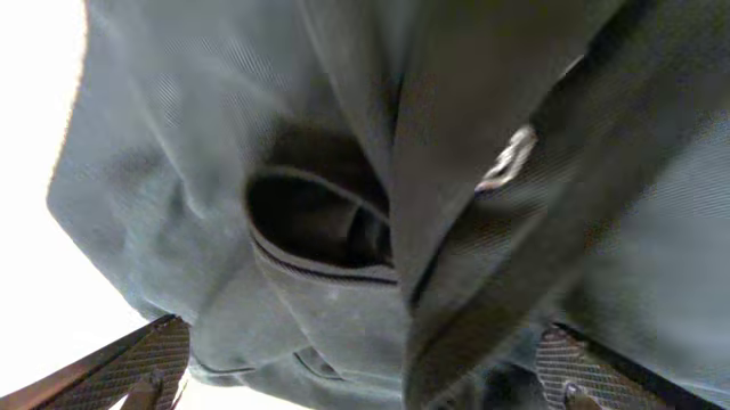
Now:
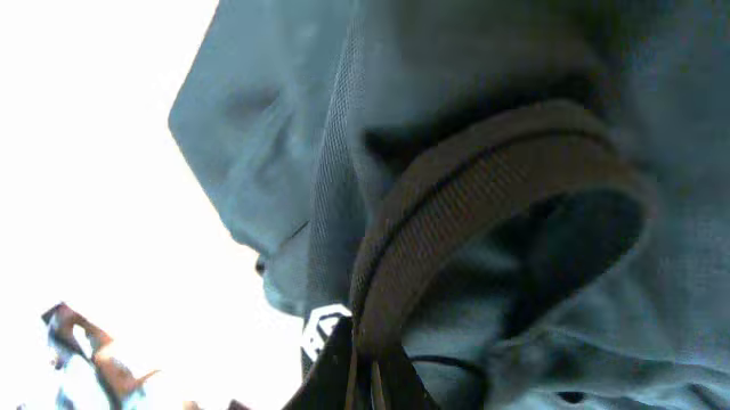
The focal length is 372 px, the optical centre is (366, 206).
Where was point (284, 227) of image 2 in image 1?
[198, 297]
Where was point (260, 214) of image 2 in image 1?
[172, 283]
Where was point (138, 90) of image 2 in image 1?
[13, 164]
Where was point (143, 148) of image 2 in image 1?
[33, 226]
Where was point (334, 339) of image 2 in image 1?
on the gripper
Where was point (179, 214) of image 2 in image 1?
[91, 291]
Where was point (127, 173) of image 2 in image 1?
[20, 255]
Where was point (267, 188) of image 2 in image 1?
[174, 254]
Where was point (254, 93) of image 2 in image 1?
[143, 155]
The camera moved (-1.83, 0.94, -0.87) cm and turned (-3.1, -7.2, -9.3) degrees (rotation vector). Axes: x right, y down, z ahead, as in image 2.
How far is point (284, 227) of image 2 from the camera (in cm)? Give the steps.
Match in image 1: (198, 297)
Lens distortion: small
With the camera's turn undone = (198, 297) rotated by (3.1, 7.2, 9.3) degrees = (243, 249)
Parallax in x = 243 - 284 = -41 px
Pixels from centre = 243 - 366 = -123 px
Depth = (focal length * move right - pixels from centre * move ahead) / parallax = (372 * (-1.83) - (-123) * (-0.87)) / (-41) = (-680.76 - 107.01) / (-41) = -787.77 / (-41) = 19.2 cm
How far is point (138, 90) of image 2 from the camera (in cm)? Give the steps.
Match in image 1: (13, 164)
Lens distortion: small
With the camera's turn undone = (13, 164) rotated by (3.1, 7.2, 9.3) degrees = (101, 101)
Parallax in x = 101 - 138 = -37 px
Pixels from centre = 101 - 366 = -265 px
Depth = (focal length * move right - pixels from centre * move ahead) / parallax = (372 * (-1.83) - (-265) * (-0.87)) / (-37) = (-680.76 - 230.55) / (-37) = -911.31 / (-37) = 24.6 cm
